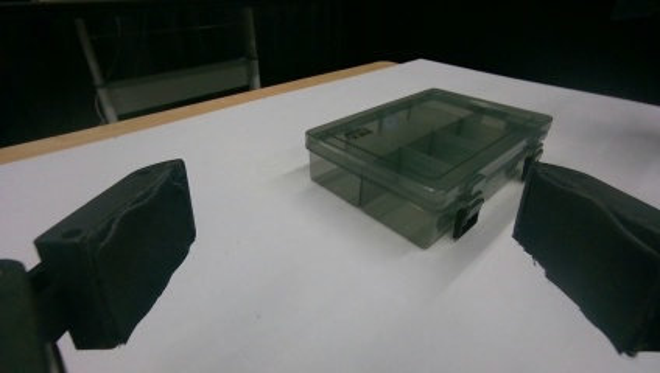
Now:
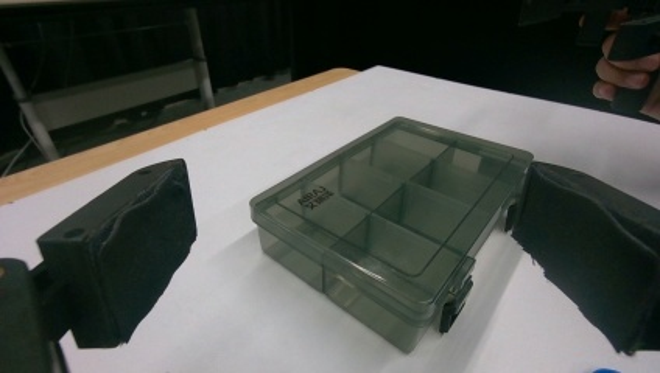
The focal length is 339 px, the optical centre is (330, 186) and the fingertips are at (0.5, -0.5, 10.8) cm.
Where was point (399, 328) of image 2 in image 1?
[421, 231]
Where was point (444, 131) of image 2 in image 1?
[473, 99]
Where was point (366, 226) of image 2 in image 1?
[399, 154]
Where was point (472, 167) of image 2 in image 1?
[496, 126]
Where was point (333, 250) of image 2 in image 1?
[372, 163]
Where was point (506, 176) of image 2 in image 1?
[521, 131]
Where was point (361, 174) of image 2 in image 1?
[398, 123]
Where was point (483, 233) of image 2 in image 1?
[494, 162]
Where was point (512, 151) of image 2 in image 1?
[534, 114]
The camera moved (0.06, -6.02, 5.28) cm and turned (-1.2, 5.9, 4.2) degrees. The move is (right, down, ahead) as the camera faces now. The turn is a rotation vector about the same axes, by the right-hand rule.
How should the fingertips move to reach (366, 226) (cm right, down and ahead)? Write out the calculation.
In image 1: (399, 154)
Lens distortion: small
With the camera's turn undone = (399, 154) rotated by (1.2, -5.9, -4.2) degrees = (361, 144)
Disparity in y = 144 - 226 = -82 px
Pixels from centre = 144 - 186 = -42 px
Depth = (focal length * move down - pixels from centre * move ahead) / disparity = (339 * (-6.02) - (-42) * 5.28) / (-82) = (-2040.78 - (-221.76)) / (-82) = -1819.02 / (-82) = 22.2 cm
Right of the camera = (x - centre x) * depth / focal length = (366 - 330) * 22.2 / 339 = 2.4 cm
Down from the camera = (y - centre y) * depth / focal length = (226 - 186) * 22.2 / 339 = 2.6 cm
From the fingertips = (right, down, depth) - fingertips = (2.4, 2.6, 22.2) - (0.5, -0.5, 10.8) = (1.9, 3.1, 11.4) cm
Would the fingertips close on that exact spot? no
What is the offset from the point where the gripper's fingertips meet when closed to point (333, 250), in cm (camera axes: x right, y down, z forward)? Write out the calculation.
In image 1: (372, 163)
Lens distortion: small
With the camera's turn undone = (372, 163) rotated by (1.2, -5.9, -4.2) degrees = (335, 154)
Disparity in y = 154 - 250 = -96 px
Pixels from centre = 154 - 186 = -32 px
Depth = (focal length * move down - pixels from centre * move ahead) / disparity = (339 * (-6.02) - (-32) * 5.28) / (-96) = (-2040.78 - (-168.96)) / (-96) = -1871.82 / (-96) = 19.5 cm
Right of the camera = (x - centre x) * depth / focal length = (333 - 330) * 19.5 / 339 = 0.2 cm
Down from the camera = (y - centre y) * depth / focal length = (250 - 186) * 19.5 / 339 = 3.7 cm
From the fingertips = (right, down, depth) - fingertips = (0.2, 3.7, 19.5) - (0.5, -0.5, 10.8) = (-0.3, 4.2, 8.7) cm
Would the fingertips close on that exact spot? no
